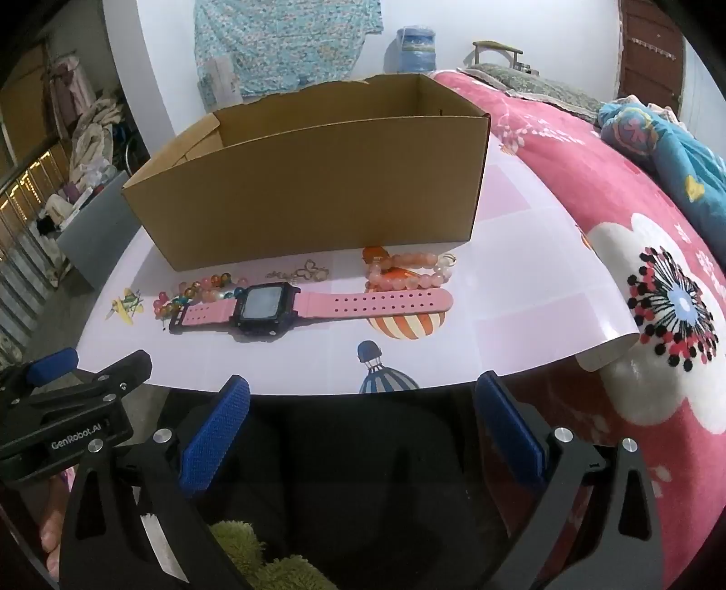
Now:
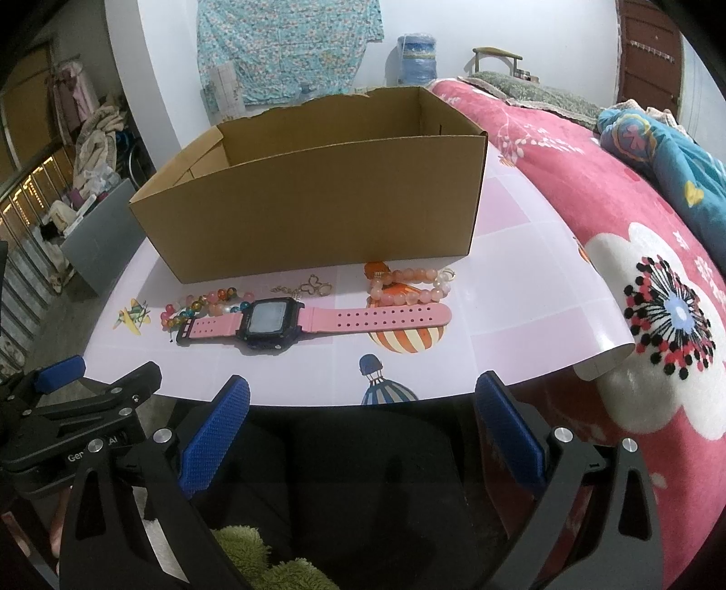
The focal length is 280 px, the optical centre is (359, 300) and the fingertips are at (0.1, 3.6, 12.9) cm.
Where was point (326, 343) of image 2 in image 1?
[323, 329]
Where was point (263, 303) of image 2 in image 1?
[258, 288]
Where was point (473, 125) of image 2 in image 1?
[474, 108]
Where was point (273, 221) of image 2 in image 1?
[268, 203]
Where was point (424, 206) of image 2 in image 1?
[423, 188]
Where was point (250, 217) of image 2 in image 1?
[244, 199]
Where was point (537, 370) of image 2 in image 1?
[539, 360]
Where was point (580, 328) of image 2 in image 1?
[584, 314]
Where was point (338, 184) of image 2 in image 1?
[335, 163]
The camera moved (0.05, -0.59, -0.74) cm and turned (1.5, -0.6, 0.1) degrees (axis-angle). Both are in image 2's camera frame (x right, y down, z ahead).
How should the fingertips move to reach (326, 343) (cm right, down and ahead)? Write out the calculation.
In image 1: (323, 329)
Lens distortion: small
With the camera's turn undone = (323, 329) rotated by (-1.5, 0.6, -0.1) degrees = (326, 336)
Parallax in y = 336 − 343 = -7 px, too small to triangulate
Depth by eye ≈ 20.1 cm
Right of the camera = (x − centre x) × depth / focal length = (326 − 359) × 20.1 / 280 = -2.4 cm
Down from the camera = (y − centre y) × depth / focal length = (343 − 300) × 20.1 / 280 = 3.1 cm
Offset = (right, down, depth) − fingertips = (-2.4, 3.1, 20.1) − (0.1, 3.6, 12.9) = (-2.5, -0.5, 7.2) cm
Is that point where the fingertips would close? no
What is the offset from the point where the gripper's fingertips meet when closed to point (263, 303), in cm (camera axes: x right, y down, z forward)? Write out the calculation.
In image 1: (258, 288)
Lens distortion: small
With the camera's turn undone = (258, 288) rotated by (-1.5, 0.6, -0.1) degrees = (261, 296)
Parallax in y = 296 − 303 = -7 px, too small to triangulate
Depth by eye ≈ 21.3 cm
Right of the camera ≈ -7.6 cm
Down from the camera ≈ 0.3 cm
Offset = (right, down, depth) − fingertips = (-7.6, 0.3, 21.3) − (0.1, 3.6, 12.9) = (-7.7, -3.3, 8.4) cm
Is that point where the fingertips would close? no
